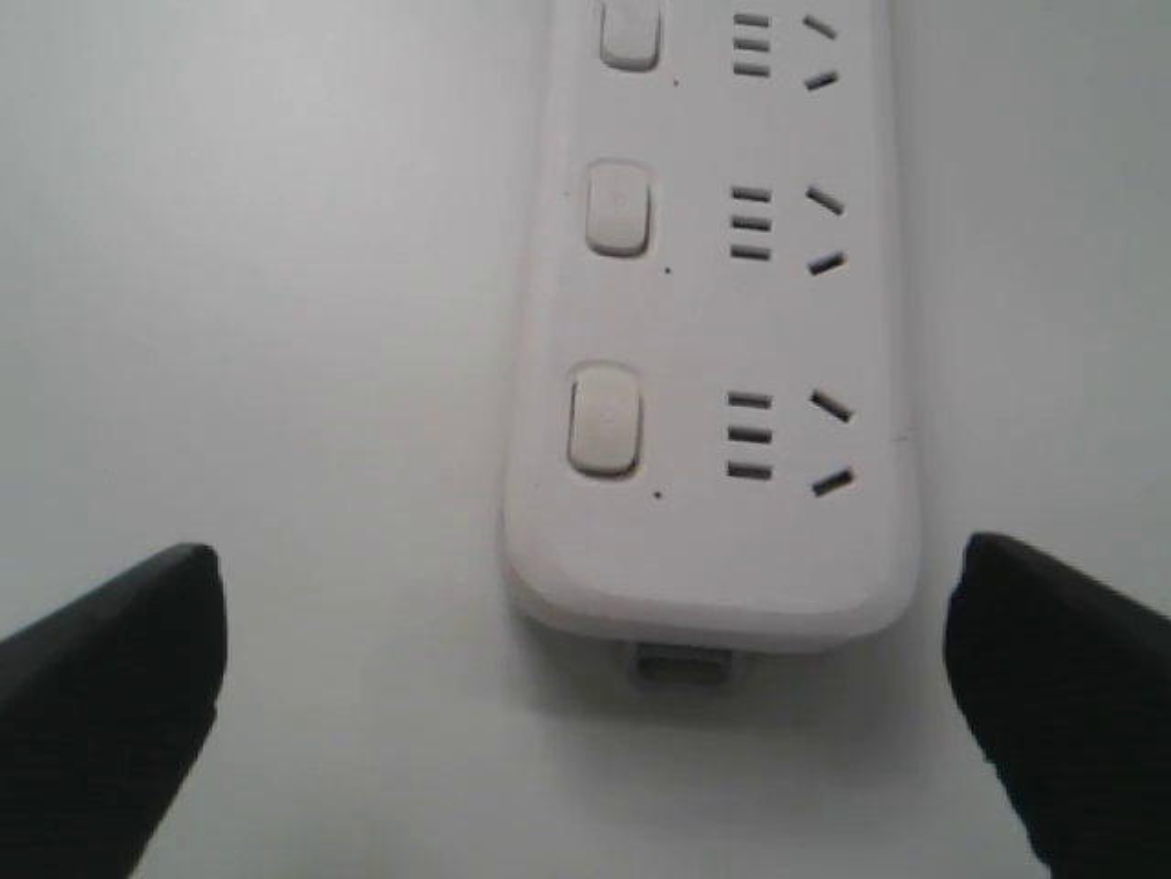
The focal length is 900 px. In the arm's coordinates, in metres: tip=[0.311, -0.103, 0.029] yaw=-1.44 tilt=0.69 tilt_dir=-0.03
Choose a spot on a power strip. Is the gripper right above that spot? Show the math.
Power strip: pixel (709, 486)
Spot straight below the gripper: (556, 656)
Error right in the image ≈ 0.021 m
Error up in the image ≈ 0.025 m
Image right, in the arm's axes = (cos(yaw), sin(yaw)) = (cos(-1.44), sin(-1.44)) = (0.130, -0.991)
Image up, in the arm's axes = (-sin(yaw), cos(yaw)) = (0.991, 0.130)
Move = error right * image right + error up * image up = 0.021 * (0.130, -0.991) + 0.025 * (0.991, 0.130) = (0.028, -0.018) m
Target = tip + move = (0.311, -0.103) + (0.028, -0.018) = (0.339, -0.121) m
Length of the move = sqrt(0.028^2 + (-0.018)^2) = 0.033 m
Lined up (within 0.02 m)? 0.033 >= 0.02, so no
